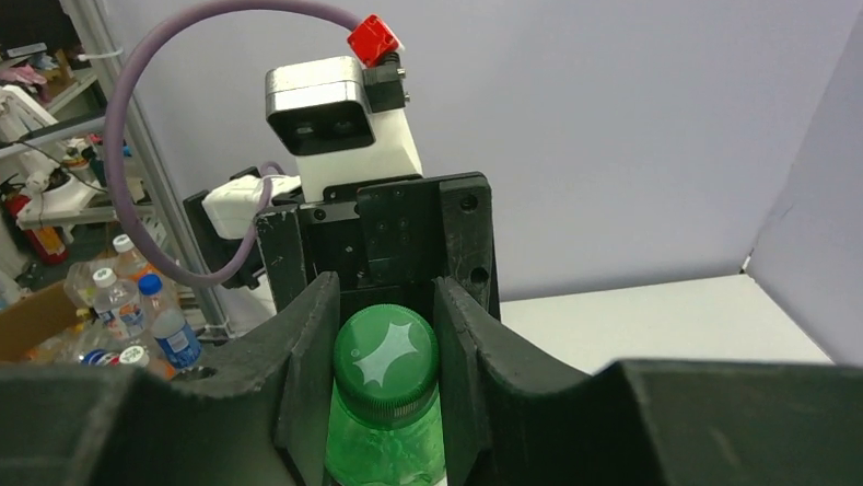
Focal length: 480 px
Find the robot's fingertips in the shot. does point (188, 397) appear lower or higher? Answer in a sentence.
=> In the shot, point (188, 397) appears lower than the robot's fingertips.
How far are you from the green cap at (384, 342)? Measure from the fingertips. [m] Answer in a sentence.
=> The gap from the gripper tips to the green cap at (384, 342) is around 0.026m.
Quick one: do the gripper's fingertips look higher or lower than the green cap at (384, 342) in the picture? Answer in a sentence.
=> The gripper's fingertips are higher in the picture.
